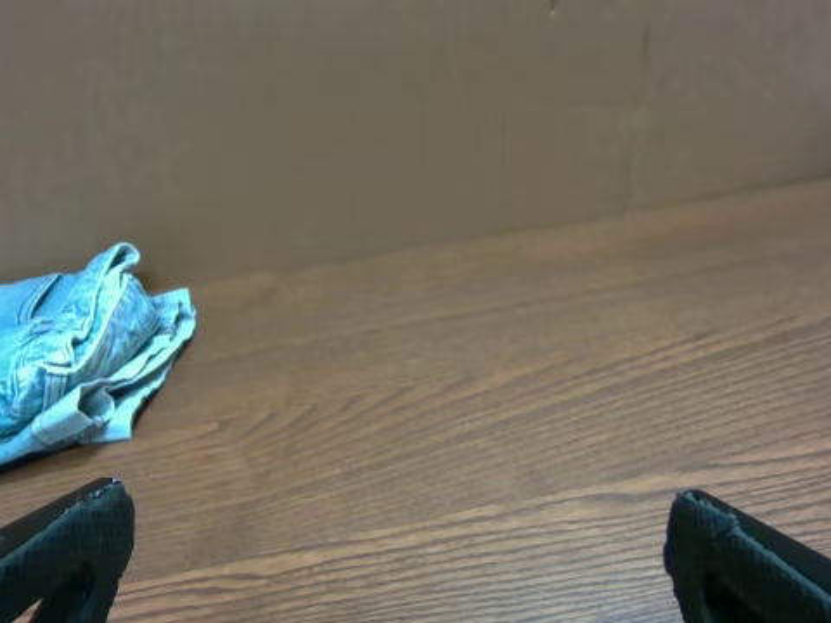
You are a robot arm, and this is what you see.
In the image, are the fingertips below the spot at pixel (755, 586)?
No.
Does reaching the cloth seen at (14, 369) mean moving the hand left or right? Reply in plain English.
Pretty sure it's left.
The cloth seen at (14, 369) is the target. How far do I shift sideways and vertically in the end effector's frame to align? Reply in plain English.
Shift 28.7 cm to the left and 14.6 cm down.
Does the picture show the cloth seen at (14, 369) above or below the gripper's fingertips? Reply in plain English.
The cloth seen at (14, 369) appears above the gripper's fingertips in the picture.
